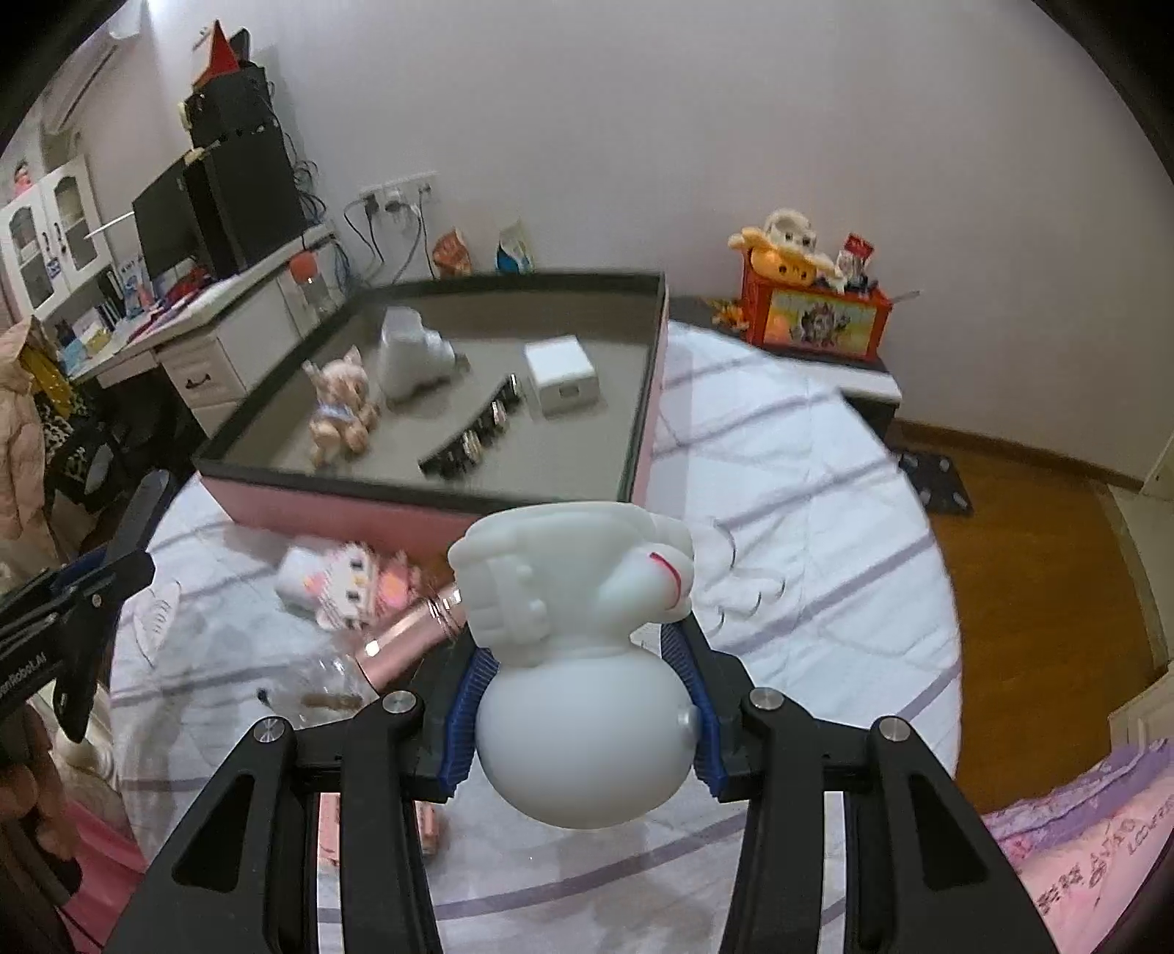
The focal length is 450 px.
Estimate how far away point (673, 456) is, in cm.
26.1
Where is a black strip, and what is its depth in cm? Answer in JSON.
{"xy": [474, 434], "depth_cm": 26.5}
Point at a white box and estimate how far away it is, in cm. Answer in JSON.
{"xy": [562, 375], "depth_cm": 27.9}
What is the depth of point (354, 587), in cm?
19.1
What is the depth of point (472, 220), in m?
1.01
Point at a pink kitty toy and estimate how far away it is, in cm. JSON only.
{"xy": [345, 580], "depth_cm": 19.2}
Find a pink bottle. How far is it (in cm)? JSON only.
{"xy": [408, 639], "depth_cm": 15.8}
